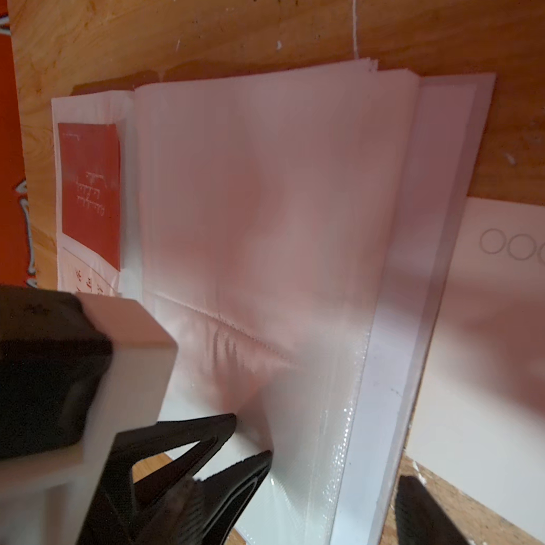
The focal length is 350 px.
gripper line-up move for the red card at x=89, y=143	16.7 centimeters to the left, 6.5 centimeters up.
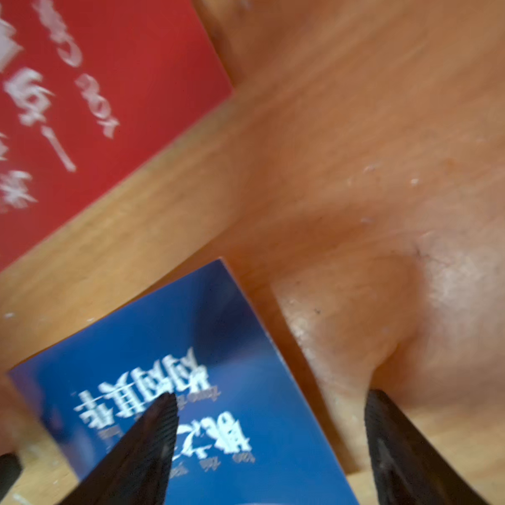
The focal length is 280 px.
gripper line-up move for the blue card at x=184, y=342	3.5 centimeters to the left, 0.9 centimeters up.
